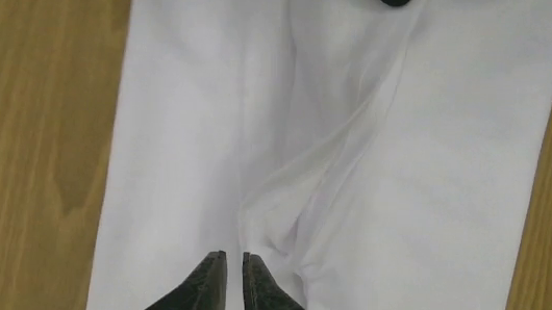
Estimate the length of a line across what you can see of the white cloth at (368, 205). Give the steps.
Real span ≈ 23.4 cm
Endpoints: (110, 167), (521, 228)
Span in the image = √((521 - 110)² + (228 - 167)²) = 416 px
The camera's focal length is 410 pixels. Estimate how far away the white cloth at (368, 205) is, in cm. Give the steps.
Depth = focal length × real span / span in the image = 410 × 23.4 / 416 = 23.1 cm
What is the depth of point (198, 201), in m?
0.231
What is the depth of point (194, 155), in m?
0.231
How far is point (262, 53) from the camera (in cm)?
22.8
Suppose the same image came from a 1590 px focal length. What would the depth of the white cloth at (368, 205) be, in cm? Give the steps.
Depth = focal length × real span / span in the image = 1590 × 23.4 / 416 = 89.4 cm
